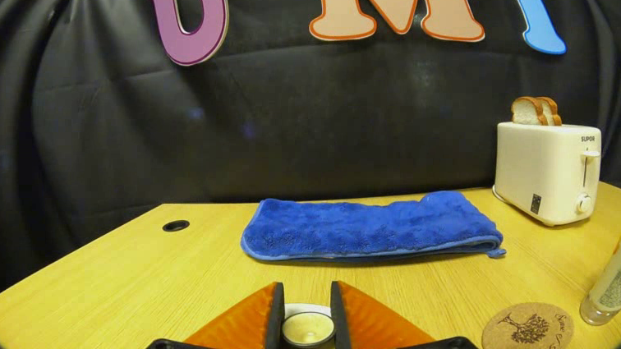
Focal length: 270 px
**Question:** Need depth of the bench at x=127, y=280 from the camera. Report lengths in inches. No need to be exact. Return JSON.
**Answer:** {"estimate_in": 10}

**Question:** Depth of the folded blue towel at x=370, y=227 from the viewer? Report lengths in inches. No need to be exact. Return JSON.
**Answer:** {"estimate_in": 12}

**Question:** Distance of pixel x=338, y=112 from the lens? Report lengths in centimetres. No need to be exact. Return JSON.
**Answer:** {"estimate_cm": 45}

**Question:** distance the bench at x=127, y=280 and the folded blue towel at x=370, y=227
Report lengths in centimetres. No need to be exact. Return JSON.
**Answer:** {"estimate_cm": 32}

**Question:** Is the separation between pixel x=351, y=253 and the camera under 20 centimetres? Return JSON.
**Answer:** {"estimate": false}

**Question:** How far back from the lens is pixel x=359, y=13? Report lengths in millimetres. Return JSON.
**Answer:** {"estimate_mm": 371}

